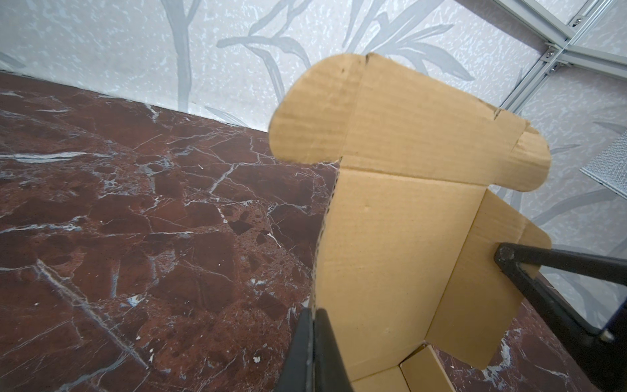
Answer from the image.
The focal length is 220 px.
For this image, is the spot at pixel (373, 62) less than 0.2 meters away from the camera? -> Yes.
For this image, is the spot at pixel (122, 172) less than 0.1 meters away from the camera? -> No.
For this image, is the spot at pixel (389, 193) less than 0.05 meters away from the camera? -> No.
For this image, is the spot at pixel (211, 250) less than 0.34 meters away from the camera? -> Yes.
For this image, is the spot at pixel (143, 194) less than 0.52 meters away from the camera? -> Yes.
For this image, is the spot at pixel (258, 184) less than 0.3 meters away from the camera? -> No.
